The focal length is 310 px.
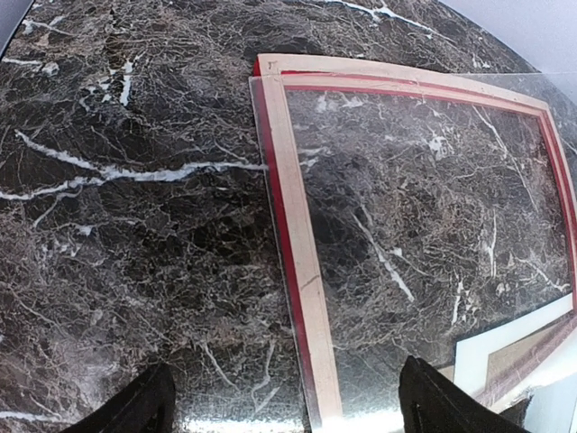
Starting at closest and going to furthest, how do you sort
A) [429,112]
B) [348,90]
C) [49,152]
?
[49,152] → [348,90] → [429,112]

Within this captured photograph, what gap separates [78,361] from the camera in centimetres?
15.5

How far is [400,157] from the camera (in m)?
0.240

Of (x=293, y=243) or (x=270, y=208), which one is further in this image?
(x=270, y=208)

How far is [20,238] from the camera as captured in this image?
0.156m

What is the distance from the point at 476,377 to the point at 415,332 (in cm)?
10.0

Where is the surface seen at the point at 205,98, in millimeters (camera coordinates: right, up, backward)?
(-54, 84, -204)

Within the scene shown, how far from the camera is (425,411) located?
74 mm

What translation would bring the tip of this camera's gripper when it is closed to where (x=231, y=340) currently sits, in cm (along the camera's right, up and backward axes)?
(-3.4, -2.3, -9.1)

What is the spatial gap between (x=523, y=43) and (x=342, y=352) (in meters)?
0.578

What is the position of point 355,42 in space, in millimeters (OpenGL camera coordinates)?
(69, 162, -250)

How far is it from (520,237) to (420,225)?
16.2 centimetres

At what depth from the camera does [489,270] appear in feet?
0.830

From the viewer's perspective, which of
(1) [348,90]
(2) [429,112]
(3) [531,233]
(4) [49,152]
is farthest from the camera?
(3) [531,233]

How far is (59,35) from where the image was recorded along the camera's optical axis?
0.179 meters

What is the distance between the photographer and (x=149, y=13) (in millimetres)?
202

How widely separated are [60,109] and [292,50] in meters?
0.187

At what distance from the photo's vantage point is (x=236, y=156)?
0.668 ft

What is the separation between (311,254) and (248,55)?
15.9 cm

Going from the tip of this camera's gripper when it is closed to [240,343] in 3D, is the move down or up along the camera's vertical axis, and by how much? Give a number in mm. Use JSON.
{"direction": "down", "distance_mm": 26}

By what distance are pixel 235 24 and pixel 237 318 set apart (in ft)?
0.741

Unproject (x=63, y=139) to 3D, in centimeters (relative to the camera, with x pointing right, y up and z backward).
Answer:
(-15.0, 5.4, -17.3)

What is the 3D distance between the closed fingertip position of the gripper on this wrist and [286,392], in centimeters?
11.4

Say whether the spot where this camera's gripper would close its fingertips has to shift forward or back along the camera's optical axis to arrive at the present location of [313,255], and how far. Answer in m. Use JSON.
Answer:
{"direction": "forward", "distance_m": 0.091}

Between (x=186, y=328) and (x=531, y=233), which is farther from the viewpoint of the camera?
(x=531, y=233)

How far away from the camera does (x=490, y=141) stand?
0.284 m

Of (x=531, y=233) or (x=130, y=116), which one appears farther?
(x=531, y=233)
